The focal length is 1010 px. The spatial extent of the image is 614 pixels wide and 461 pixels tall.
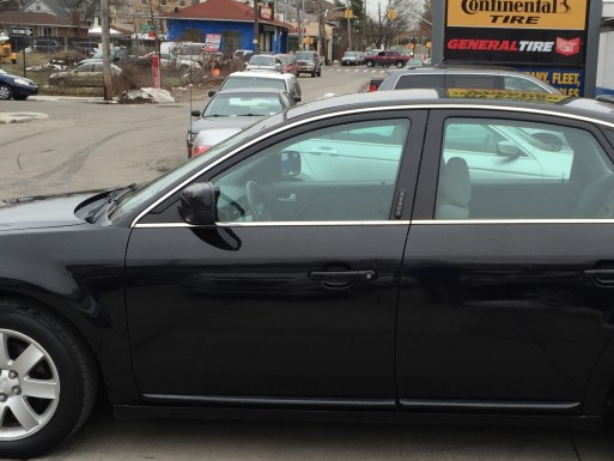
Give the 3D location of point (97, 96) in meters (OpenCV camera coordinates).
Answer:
(-8.75, -5.59, 43.89)

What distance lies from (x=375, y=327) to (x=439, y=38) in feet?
36.5

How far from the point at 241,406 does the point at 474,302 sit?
3.76 ft

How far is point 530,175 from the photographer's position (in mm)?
4415

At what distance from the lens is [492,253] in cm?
423

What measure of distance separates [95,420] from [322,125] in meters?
1.91

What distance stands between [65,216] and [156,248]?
63 centimetres

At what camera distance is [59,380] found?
14.8 ft

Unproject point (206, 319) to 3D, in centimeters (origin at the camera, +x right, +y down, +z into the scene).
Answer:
(-43, 39, 442)

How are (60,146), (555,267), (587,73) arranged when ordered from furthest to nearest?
(60,146)
(587,73)
(555,267)

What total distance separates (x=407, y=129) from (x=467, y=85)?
714 cm

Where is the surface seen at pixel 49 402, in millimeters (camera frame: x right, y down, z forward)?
(-1139, 768, 4560)

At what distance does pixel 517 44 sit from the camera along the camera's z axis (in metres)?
14.5

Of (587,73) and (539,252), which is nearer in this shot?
(539,252)

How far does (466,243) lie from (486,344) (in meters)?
0.44

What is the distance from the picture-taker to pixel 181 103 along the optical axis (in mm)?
41460

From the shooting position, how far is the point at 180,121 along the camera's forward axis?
30079 millimetres

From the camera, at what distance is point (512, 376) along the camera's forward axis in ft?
14.1

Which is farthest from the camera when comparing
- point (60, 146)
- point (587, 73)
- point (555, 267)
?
point (60, 146)

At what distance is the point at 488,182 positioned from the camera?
4.40m

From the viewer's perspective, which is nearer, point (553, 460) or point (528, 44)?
point (553, 460)

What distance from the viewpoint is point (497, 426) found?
178 inches

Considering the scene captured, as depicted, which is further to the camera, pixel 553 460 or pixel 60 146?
pixel 60 146
